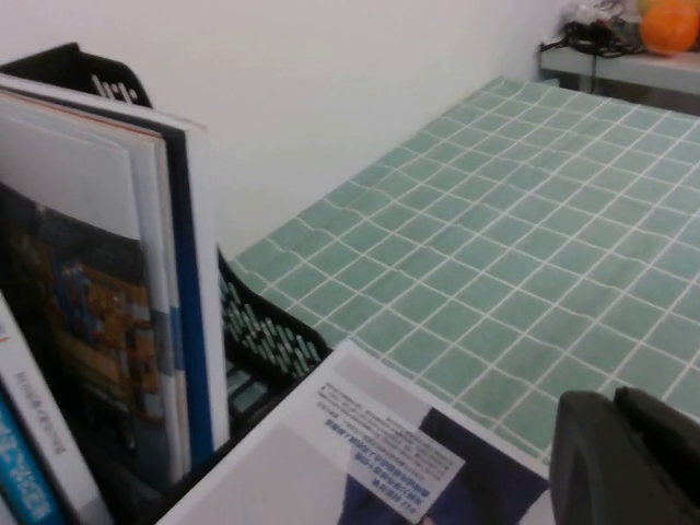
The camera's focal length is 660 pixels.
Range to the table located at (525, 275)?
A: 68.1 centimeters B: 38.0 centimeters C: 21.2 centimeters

A

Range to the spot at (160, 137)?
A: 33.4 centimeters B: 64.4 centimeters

A

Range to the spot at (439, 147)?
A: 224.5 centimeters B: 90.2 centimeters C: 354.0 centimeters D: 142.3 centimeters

B

